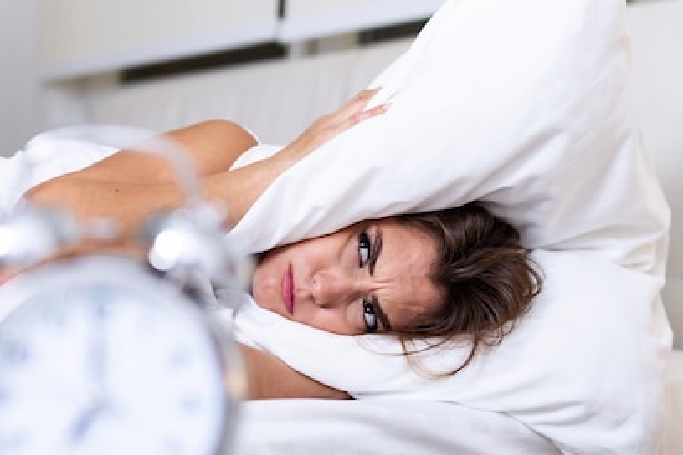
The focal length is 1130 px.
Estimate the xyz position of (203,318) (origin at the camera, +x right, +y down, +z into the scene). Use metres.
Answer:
(-0.07, 0.05, 0.57)

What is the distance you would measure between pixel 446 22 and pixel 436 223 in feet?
0.88

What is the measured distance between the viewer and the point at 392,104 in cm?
140

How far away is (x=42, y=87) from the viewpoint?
3.67 meters

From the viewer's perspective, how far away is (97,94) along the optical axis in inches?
142

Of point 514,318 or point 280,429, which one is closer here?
point 280,429

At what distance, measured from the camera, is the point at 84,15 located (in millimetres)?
3474

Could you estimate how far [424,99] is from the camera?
1367 mm

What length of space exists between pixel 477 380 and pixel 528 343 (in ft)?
0.25

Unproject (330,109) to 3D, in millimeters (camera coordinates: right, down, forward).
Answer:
(-23, -250, 2386)

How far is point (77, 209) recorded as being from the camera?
1.31 meters

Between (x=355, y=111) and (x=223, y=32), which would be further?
(x=223, y=32)

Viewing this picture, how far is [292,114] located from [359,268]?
3.70ft

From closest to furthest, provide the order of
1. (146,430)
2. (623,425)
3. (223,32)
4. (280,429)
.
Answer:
(146,430) → (280,429) → (623,425) → (223,32)

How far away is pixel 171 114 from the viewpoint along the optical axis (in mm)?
2840

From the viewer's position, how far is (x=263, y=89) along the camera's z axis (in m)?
2.58

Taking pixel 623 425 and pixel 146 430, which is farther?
pixel 623 425

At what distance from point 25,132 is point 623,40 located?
2644 millimetres

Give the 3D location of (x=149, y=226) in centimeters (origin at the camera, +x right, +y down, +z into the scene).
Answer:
(-10, 0, 60)

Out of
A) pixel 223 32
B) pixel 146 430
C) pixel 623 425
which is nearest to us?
pixel 146 430

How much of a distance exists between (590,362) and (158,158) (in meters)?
0.64

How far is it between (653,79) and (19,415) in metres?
1.54

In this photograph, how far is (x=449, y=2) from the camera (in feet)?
4.97
